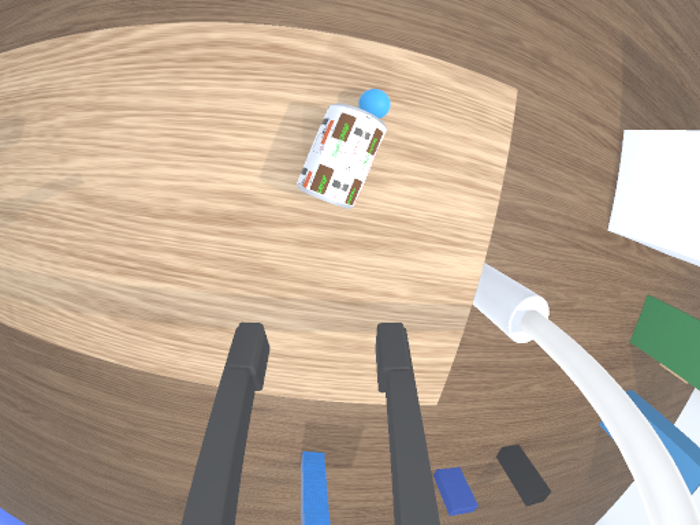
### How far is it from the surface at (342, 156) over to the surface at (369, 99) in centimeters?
8.9

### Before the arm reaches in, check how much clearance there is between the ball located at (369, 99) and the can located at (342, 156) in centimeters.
0.5

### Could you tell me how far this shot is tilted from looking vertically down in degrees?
17

